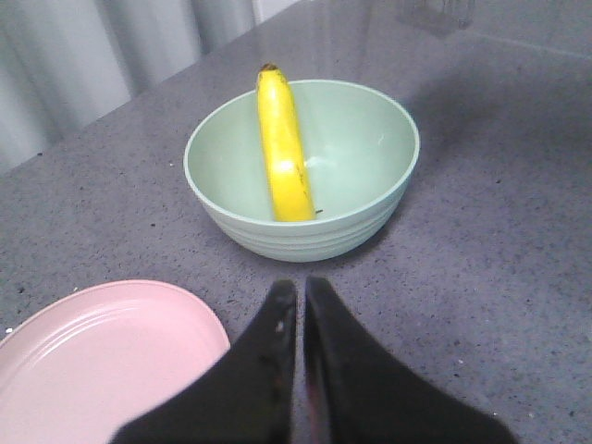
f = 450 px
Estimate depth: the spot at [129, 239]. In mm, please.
445 mm

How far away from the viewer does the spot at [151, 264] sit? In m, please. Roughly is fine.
0.42 m

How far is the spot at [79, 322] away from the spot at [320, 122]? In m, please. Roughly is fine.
0.28 m

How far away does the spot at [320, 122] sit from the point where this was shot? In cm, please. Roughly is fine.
46 cm

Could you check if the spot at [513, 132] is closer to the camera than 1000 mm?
Yep

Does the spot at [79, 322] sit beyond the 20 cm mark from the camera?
Yep

